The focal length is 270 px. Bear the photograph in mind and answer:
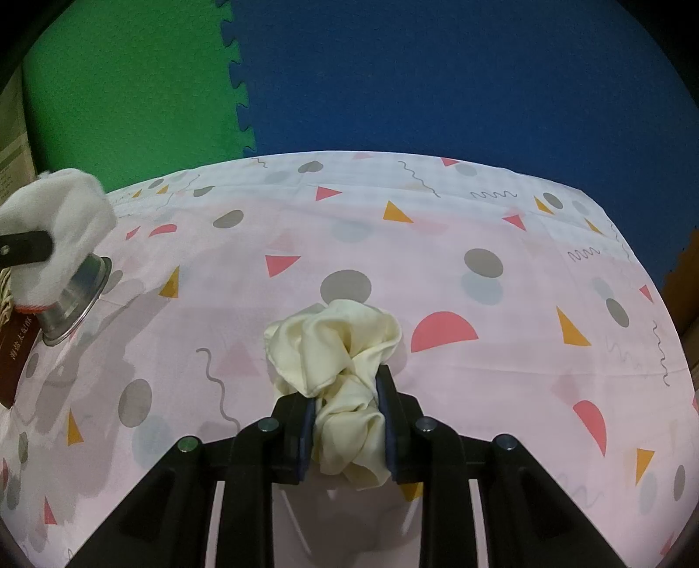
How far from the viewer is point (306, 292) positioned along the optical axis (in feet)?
0.54

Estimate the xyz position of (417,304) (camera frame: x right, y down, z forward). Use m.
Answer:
(0.043, 0.002, 0.155)

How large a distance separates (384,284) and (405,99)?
269 millimetres

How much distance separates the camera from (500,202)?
0.24 meters

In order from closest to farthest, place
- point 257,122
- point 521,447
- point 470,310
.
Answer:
1. point 521,447
2. point 470,310
3. point 257,122

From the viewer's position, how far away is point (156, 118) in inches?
11.71

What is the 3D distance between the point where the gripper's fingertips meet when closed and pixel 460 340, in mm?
64

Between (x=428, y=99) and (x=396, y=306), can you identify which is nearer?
(x=396, y=306)

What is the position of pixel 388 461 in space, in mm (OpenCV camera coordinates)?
(14, 50, 72)

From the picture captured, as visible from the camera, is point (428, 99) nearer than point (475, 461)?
No

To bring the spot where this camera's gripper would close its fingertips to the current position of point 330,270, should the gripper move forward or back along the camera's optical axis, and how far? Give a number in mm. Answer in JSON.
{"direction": "forward", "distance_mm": 48}

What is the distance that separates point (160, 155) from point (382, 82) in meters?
0.40

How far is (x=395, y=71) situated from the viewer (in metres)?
0.24

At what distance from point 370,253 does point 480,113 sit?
272 mm

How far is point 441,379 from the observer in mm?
123

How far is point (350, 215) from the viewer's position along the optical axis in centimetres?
21.9

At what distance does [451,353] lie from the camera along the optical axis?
132mm

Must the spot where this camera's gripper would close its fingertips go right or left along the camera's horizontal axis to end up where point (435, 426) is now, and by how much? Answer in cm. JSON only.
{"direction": "right", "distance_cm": 2.8}

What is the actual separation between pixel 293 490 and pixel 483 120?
41.3 cm

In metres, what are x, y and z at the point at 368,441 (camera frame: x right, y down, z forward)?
(0.008, 0.048, 0.083)

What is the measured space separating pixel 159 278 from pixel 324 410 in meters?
0.18

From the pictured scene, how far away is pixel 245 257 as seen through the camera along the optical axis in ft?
0.63

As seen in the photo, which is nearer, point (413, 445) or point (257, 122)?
point (413, 445)

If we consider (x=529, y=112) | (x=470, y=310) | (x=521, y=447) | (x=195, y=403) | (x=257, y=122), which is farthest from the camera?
(x=257, y=122)

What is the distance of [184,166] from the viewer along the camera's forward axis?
14.47 inches

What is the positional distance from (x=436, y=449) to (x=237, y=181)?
13.13 inches

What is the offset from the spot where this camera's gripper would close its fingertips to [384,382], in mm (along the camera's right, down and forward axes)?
(14, -5, -29)
